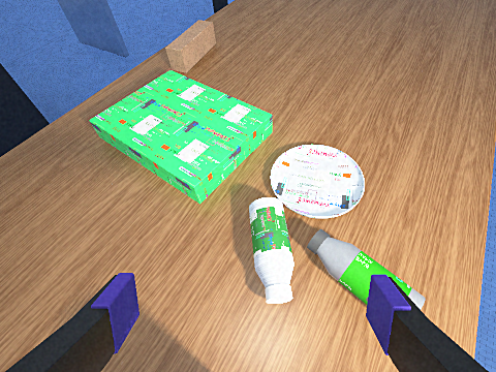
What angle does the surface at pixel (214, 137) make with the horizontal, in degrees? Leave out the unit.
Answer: 0
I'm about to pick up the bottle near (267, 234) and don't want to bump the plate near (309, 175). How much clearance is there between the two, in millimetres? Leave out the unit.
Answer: 8
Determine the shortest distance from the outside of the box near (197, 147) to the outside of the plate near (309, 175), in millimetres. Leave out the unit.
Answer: 51
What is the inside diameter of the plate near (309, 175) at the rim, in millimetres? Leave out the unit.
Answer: 139
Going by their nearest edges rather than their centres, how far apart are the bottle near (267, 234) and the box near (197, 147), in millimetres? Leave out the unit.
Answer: 76
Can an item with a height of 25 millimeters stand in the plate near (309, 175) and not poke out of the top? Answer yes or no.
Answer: no
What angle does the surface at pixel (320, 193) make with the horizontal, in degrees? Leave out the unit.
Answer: 0
